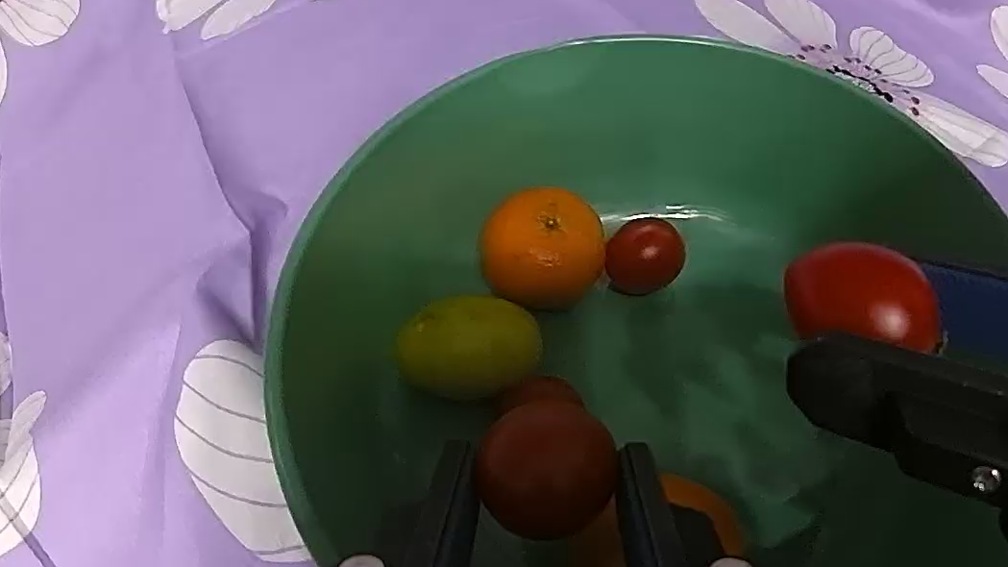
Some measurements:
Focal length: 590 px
Give your best guess for how wide the green oval fruit at pixel (464, 345) is. (Unit: centimetres) Answer in a sentence.
The real width of the green oval fruit at pixel (464, 345) is roughly 3.0 cm.

Seen from the camera, which is farther off, the green bowl or the purple flowered cloth? Answer in a sentence.
Of the pair the green bowl and the purple flowered cloth, the one farther out is the purple flowered cloth.

Could you tell me how long the green oval fruit at pixel (464, 345) is in the real world? (Unit: centimetres) Answer in a sentence.
The actual length of the green oval fruit at pixel (464, 345) is close to 4.4 cm.

What's the depth of the green oval fruit at pixel (464, 345) in this frame? (Unit: centimetres) Answer in a sentence.
From the viewpoint of this photo, the green oval fruit at pixel (464, 345) is 16.8 cm away.

If you measured straight from the purple flowered cloth at pixel (63, 133) to the green oval fruit at pixel (464, 345) with a ruler, what would you get? (Unit: centimetres) Answer in a sentence.
As the crow flies, the purple flowered cloth at pixel (63, 133) to the green oval fruit at pixel (464, 345) is 34.0 cm.

